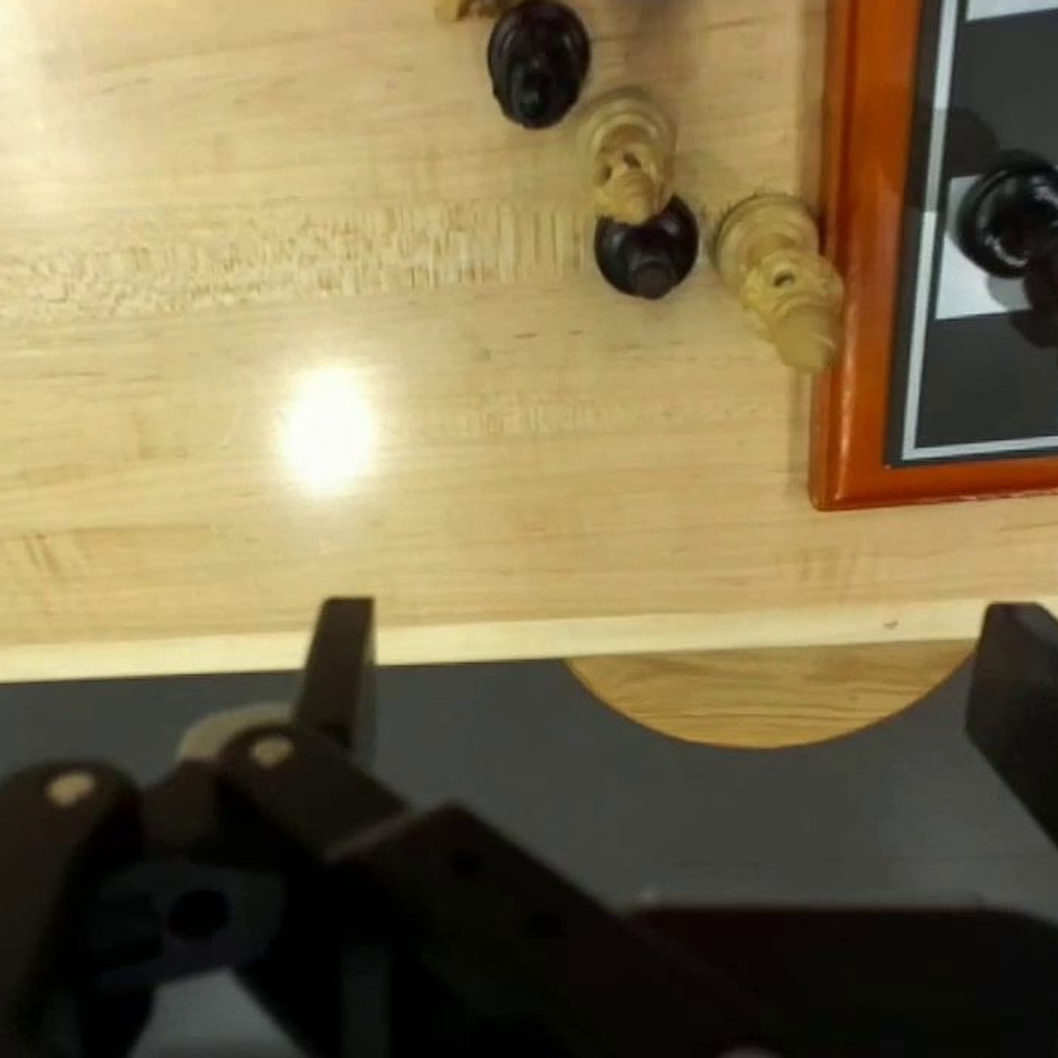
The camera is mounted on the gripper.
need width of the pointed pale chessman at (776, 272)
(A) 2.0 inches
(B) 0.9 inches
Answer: (B)
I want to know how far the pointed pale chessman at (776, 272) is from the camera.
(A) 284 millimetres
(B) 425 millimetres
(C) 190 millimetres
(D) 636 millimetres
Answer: (A)
